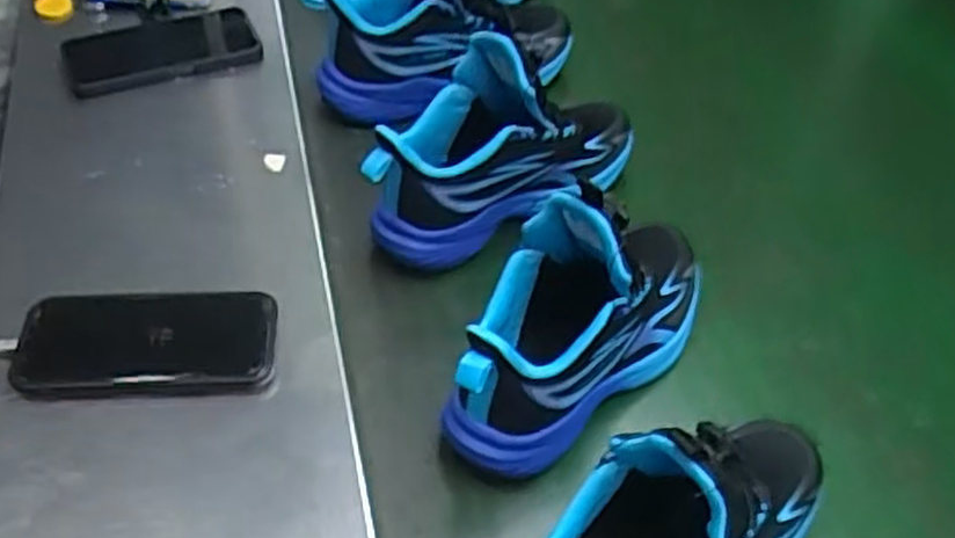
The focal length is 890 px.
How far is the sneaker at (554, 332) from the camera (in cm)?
56.4
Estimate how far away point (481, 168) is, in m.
0.621
